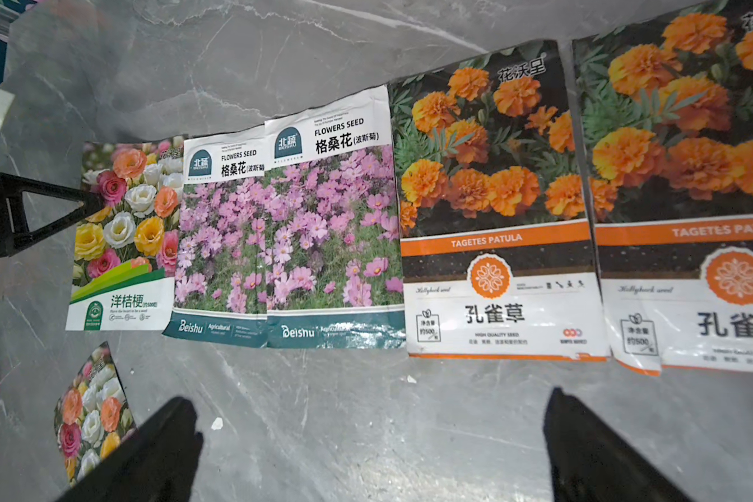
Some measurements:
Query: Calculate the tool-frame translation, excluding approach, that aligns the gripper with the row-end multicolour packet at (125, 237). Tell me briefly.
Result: It's 24.8 cm left and 11.7 cm down.
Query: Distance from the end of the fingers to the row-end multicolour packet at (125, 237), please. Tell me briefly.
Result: That's about 38.7 cm.
